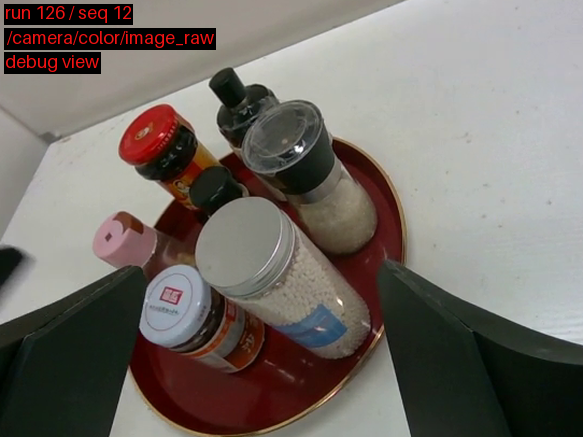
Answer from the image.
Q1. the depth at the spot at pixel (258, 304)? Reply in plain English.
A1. The spot at pixel (258, 304) sits about 23.6 cm away.

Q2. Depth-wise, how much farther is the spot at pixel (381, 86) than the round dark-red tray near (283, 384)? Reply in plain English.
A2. 13.1 cm behind.

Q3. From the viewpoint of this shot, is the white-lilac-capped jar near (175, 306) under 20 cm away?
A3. No

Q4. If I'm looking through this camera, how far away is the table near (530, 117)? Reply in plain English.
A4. That's 36.4 cm.

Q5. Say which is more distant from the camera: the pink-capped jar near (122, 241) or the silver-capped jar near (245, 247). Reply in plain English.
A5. The pink-capped jar sits farther back.

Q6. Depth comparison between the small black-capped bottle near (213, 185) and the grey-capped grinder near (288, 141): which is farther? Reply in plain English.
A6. Probably the small black-capped bottle.

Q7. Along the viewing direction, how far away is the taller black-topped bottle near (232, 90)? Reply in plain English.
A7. 34.6 cm or so.

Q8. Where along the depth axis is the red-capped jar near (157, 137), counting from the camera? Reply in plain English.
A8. Maybe 36.4 cm.

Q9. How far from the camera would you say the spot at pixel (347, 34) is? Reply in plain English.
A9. About 54.8 cm from the camera.

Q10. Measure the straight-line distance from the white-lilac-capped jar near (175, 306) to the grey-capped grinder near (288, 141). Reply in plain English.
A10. About 14.3 cm, straight-line.

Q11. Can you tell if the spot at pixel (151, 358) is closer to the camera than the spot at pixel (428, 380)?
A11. No

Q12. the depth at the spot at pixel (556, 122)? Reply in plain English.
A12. Depth: 35.2 cm.

